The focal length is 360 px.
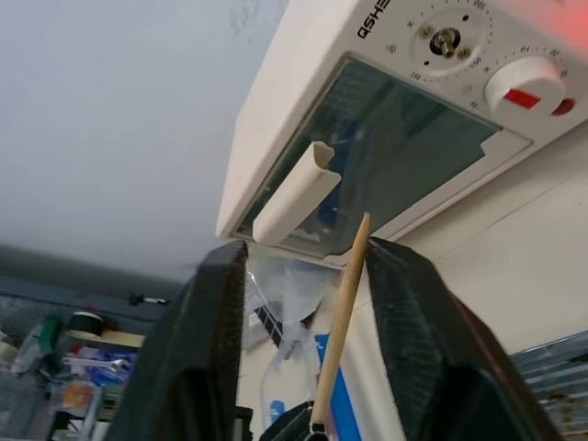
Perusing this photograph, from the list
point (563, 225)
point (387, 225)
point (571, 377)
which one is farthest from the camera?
point (387, 225)

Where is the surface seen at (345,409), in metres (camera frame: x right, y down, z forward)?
(0.055, 0.178, 0.342)

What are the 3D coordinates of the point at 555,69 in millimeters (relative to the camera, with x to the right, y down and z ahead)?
(141, -80, 189)

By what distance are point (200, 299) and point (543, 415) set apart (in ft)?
0.190

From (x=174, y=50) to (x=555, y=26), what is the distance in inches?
22.25

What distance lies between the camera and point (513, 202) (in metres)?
0.286

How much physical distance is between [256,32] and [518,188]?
1.526ft

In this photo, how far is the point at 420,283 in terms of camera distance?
0.231 ft

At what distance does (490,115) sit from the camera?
224mm

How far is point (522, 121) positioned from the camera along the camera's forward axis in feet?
0.703

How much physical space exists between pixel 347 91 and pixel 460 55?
6.4 centimetres

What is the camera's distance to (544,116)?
20.7 cm

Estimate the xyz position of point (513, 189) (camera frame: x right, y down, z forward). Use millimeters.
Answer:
(181, -25, 289)

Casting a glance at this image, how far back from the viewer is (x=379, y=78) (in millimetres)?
209

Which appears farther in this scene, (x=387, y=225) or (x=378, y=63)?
(x=387, y=225)

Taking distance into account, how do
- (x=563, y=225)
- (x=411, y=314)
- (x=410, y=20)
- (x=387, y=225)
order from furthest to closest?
(x=387, y=225), (x=563, y=225), (x=410, y=20), (x=411, y=314)

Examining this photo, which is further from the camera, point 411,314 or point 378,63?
point 378,63

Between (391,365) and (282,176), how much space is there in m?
0.228

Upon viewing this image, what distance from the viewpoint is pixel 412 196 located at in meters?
0.305

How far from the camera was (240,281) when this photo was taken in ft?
0.272

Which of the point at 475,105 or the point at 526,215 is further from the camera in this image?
the point at 526,215

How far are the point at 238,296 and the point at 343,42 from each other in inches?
6.44

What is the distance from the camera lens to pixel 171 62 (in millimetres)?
621
